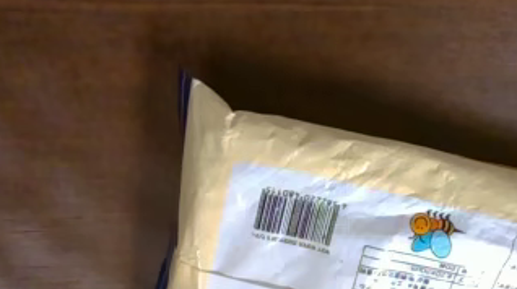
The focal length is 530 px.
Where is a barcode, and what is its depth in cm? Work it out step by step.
Position in the image: (295, 215)
Opposite edges: (257, 206), (335, 223)
Size in pixels = √((335 - 257)² + (223 - 206)²) = 80 px
Real size ≈ 2.5 cm
Depth = focal length × real size / size in pixels = 530 × 2.5 / 80 = 16.6 cm
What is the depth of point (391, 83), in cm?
18.9
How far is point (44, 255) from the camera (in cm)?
20.6
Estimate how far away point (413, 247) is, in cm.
17.1
